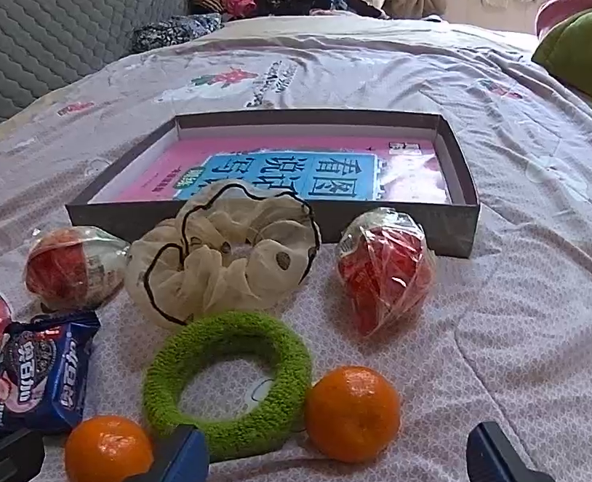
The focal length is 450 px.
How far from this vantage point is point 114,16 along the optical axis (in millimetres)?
1237

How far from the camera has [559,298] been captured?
0.787 ft

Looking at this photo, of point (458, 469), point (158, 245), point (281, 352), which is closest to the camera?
point (458, 469)

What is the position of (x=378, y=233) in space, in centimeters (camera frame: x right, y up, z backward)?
(4.1, 0.4, -21.9)

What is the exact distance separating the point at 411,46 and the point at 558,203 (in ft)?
2.234

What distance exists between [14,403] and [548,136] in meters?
0.588

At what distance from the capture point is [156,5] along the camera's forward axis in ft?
4.810

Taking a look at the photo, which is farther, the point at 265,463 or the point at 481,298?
the point at 481,298

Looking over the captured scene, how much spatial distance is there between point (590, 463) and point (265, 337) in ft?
0.530

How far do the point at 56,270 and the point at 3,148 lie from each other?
0.496 metres

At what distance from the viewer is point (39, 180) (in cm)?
46.3

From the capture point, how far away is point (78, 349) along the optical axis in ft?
0.691

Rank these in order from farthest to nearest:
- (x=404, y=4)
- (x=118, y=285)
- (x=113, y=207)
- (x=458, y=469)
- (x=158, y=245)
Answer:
1. (x=404, y=4)
2. (x=113, y=207)
3. (x=118, y=285)
4. (x=158, y=245)
5. (x=458, y=469)

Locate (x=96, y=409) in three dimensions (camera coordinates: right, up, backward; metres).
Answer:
(-0.103, -0.081, -0.199)

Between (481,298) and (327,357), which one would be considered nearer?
(327,357)

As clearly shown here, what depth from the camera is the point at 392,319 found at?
212mm

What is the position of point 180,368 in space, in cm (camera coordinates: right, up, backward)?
(-5.5, -5.8, -19.8)

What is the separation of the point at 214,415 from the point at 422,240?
0.426ft

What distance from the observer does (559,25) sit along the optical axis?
0.720 meters

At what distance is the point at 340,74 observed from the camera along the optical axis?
0.717m

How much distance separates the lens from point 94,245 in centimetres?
25.1

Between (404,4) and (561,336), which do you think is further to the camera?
(404,4)

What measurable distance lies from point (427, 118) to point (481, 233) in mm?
204
